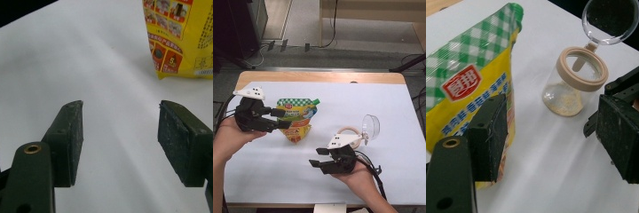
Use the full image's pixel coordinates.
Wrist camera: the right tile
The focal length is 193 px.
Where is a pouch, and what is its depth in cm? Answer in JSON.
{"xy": [461, 83], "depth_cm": 11.7}
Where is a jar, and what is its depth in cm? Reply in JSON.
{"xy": [572, 87], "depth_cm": 28.1}
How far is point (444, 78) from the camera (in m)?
0.11
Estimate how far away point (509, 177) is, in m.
0.26
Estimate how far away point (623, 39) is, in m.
0.29
